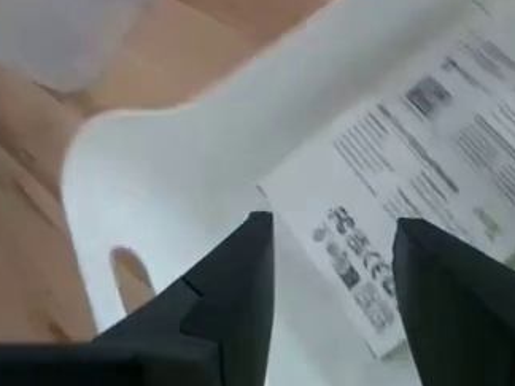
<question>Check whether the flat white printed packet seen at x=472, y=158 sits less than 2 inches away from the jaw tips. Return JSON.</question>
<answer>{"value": false}</answer>
